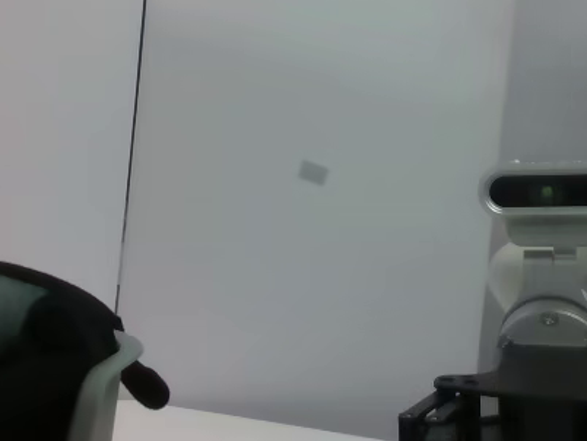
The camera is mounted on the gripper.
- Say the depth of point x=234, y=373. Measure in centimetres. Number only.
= 93.8
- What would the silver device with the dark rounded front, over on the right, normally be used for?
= It looks like a camera, which is normally used to capture images or sense what is in front of it.
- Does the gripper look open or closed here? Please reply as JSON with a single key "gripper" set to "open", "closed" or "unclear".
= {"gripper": "unclear"}
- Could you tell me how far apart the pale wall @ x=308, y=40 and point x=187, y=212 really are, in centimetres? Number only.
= 21.8
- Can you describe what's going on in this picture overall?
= The view is mostly a pale, plain wall with a thin dark line running down its left side and a small grey rectangular mark near the middle. On the right is a silver camera-like device above some black hardware, and a dark, rounded object with a pale edge pokes in at the lower left. A strip of white surface shows along the bottom.
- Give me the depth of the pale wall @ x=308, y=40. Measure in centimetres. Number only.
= 90.6
